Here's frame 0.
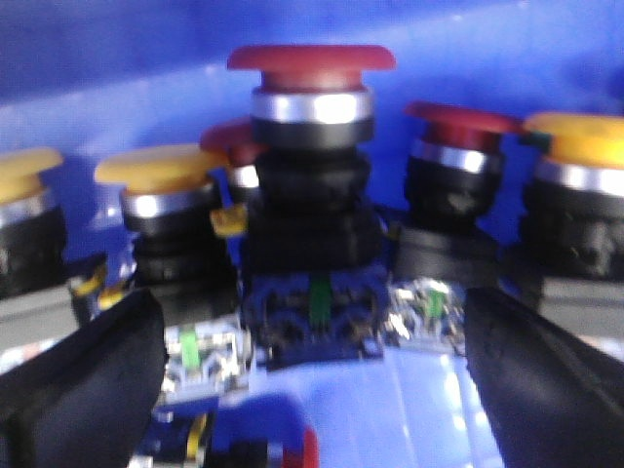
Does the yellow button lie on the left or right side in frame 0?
left
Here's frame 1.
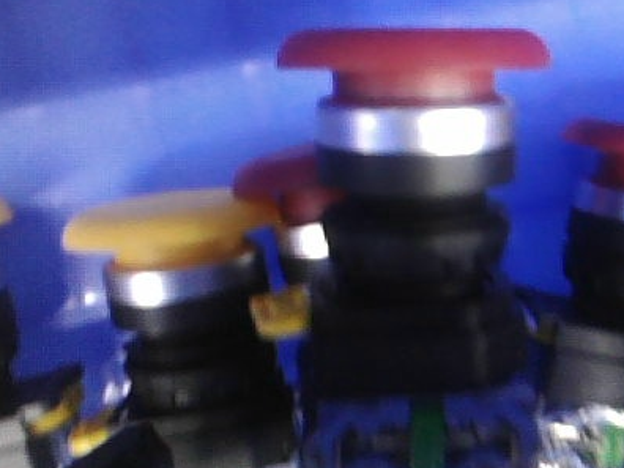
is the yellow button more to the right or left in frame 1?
left
